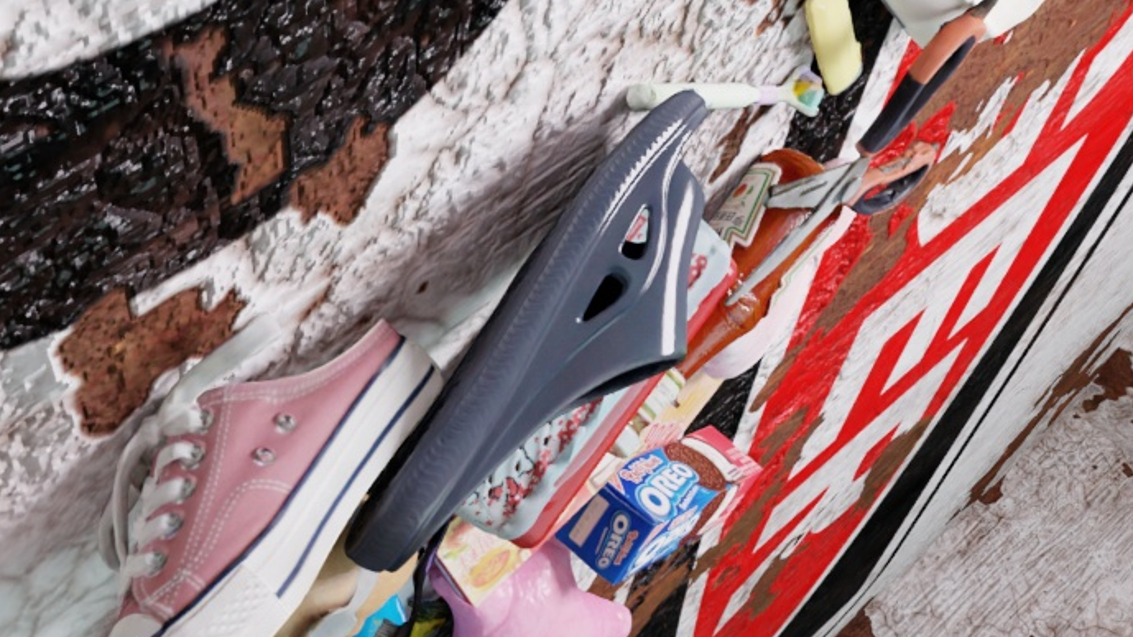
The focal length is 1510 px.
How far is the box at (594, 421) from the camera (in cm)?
81.9
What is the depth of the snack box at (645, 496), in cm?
104.9
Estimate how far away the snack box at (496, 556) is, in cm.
92.0
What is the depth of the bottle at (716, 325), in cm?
88.5
